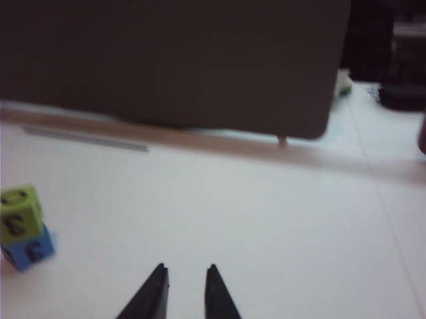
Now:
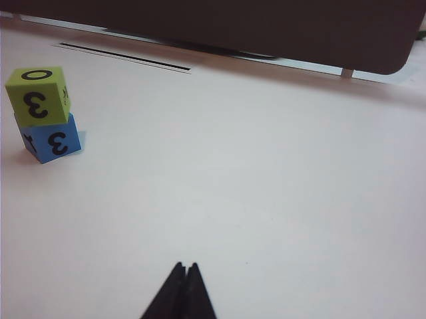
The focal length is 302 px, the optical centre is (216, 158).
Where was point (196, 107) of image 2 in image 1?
[155, 192]
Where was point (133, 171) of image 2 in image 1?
[103, 269]
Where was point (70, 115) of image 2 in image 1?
[43, 227]
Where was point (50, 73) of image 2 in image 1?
[26, 195]
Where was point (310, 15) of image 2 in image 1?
[246, 99]
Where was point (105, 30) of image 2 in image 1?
[67, 111]
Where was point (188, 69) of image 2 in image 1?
[146, 148]
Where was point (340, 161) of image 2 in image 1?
[277, 234]
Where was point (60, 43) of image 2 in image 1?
[23, 130]
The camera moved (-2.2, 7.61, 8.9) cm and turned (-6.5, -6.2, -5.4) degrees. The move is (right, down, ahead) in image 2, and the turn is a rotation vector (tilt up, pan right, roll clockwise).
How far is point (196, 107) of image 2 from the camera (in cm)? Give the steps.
Same point in image 1: (155, 192)
Lens distortion: small
Corrected for the turn = (155, 192) rotated by (6.5, 6.2, 5.4) degrees = (187, 153)
Parallax in y = 153 - 107 = 46 px
Pixels from centre = 153 - 158 = -5 px
Depth = (focal length * move down - pixels from centre * move ahead) / parallax = (302 * 7.61 - (-5) * 8.9) / 46 = (2298.22 - (-44.5)) / 46 = 2342.72 / 46 = 50.9 cm
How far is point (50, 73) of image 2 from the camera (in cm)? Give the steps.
Same point in image 1: (26, 195)
Lens distortion: small
Corrected for the turn = (26, 195) rotated by (6.5, 6.2, 5.4) degrees = (69, 144)
Parallax in y = 144 - 73 = 71 px
Pixels from centre = 144 - 158 = -14 px
Depth = (focal length * move down - pixels from centre * move ahead) / parallax = (302 * 7.61 - (-14) * 8.9) / 71 = (2298.22 - (-124.6)) / 71 = 2422.82 / 71 = 34.1 cm
